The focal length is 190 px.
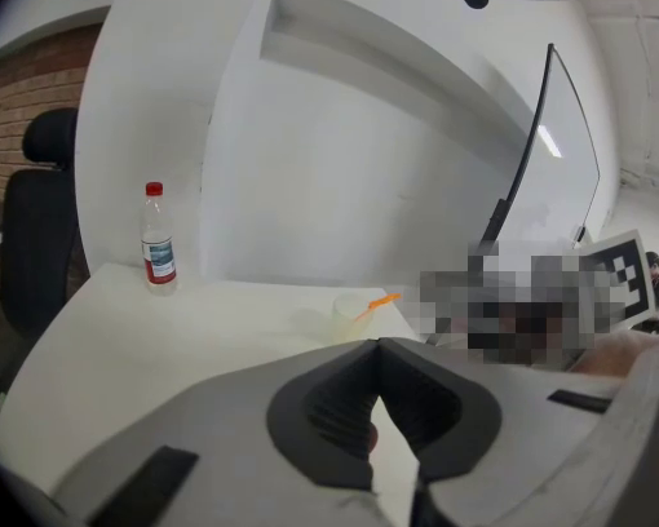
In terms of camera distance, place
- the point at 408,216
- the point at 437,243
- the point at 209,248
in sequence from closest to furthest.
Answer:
the point at 209,248 → the point at 408,216 → the point at 437,243

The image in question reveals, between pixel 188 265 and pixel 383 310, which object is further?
pixel 383 310

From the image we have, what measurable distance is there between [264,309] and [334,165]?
16.73 inches

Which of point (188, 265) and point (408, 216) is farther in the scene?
point (408, 216)

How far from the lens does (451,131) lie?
1.704 ft

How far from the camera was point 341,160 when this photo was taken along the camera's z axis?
524 mm

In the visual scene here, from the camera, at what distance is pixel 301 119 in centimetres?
44.7

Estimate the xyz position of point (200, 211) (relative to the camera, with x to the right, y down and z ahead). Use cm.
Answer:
(-26.5, -10.0, 36.3)

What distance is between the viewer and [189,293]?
384 millimetres

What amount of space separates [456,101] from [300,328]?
866mm

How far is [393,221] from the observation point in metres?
0.657

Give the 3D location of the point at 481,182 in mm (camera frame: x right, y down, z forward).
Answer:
(658, -350, 649)

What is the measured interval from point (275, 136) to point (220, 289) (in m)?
0.408

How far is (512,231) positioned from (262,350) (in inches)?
27.03

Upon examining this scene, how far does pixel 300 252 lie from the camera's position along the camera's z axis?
2.108 feet

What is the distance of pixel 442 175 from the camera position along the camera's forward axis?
602 mm

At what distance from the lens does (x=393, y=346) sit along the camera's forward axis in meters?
0.095

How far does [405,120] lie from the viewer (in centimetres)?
48.7

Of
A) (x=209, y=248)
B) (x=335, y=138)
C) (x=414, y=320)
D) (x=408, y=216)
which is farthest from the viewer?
(x=414, y=320)

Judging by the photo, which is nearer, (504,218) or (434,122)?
(504,218)

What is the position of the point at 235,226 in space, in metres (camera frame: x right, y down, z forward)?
(-0.279, -0.104, 0.556)

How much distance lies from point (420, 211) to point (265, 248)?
1.850 ft

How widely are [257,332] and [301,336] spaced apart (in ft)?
0.268
